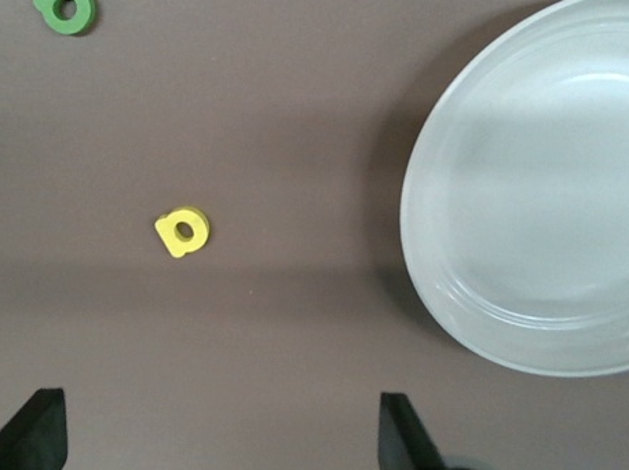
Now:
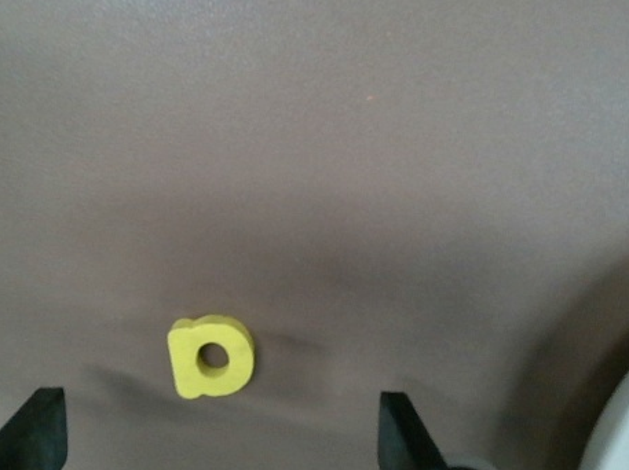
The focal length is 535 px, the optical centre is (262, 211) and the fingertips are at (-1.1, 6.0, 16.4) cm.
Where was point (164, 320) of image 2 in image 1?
[151, 219]
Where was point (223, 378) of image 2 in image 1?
[193, 240]
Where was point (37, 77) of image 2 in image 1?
[36, 110]
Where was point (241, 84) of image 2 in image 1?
[143, 74]
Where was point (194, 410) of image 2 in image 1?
[185, 263]
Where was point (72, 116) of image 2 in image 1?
[62, 124]
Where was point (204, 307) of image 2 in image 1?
[170, 203]
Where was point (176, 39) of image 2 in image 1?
[99, 63]
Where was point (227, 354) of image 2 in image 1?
[190, 225]
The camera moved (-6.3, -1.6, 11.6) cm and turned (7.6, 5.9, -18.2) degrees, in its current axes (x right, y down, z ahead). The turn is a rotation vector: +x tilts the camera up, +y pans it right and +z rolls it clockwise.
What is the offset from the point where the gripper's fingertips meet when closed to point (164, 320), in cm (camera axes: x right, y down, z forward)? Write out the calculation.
In image 1: (151, 219)
Lens distortion: small
With the camera's turn undone = (151, 219) rotated by (-7.6, -5.9, 18.2) degrees = (84, 245)
Parallax in x = 84 - 164 = -80 px
Pixels from centre = 84 - 262 = -178 px
Depth = (focal length × move right - pixels from centre × move ahead) / parallax = (535 × (-6.3) - (-178) × 11.6) / (-80) = (-3370.5 - (-2064.8)) / (-80) = -1305.7 / (-80) = 16.3 cm
Right of the camera = (x - centre x) × depth / focal length = (164 - 262) × 16.3 / 535 = -3.0 cm
Down from the camera = (y - centre y) × depth / focal length = (320 - 211) × 16.3 / 535 = 3.3 cm
From the fingertips = (right, down, depth) - fingertips = (-3.0, 3.3, 16.3) - (-1.1, 6.0, 16.4) = (-1.9, -2.7, -0.1) cm
Between the fingers? no
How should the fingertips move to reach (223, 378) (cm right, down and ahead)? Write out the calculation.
In image 1: (193, 240)
Lens distortion: small
With the camera's turn undone = (193, 240) rotated by (-7.6, -5.9, 18.2) degrees = (118, 279)
Parallax in x = 118 - 223 = -105 px
Pixels from centre = 118 - 262 = -144 px
Depth = (focal length × move right - pixels from centre × move ahead) / parallax = (535 × (-6.3) - (-144) × 11.6) / (-105) = (-3370.5 - (-1670.4)) / (-105) = -1700.1 / (-105) = 16.2 cm
Right of the camera = (x - centre x) × depth / focal length = (223 - 262) × 16.2 / 535 = -1.2 cm
Down from the camera = (y - centre y) × depth / focal length = (378 - 211) × 16.2 / 535 = 5.1 cm
From the fingertips = (right, down, depth) - fingertips = (-1.2, 5.1, 16.2) - (-1.1, 6.0, 16.4) = (-0.1, -0.9, -0.2) cm
Between the fingers? yes
